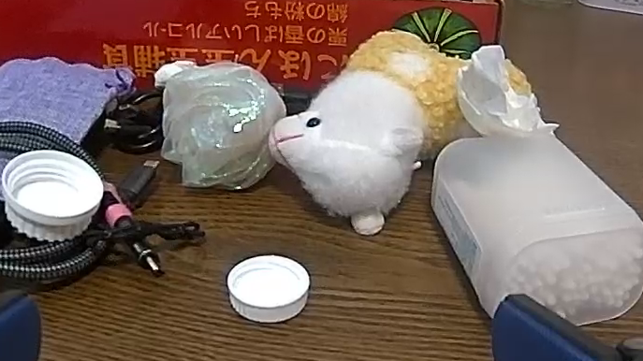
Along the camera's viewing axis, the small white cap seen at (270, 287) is 25.7 cm out.
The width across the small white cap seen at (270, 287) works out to 3.0 cm.
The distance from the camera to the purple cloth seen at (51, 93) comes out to 36.4 cm.
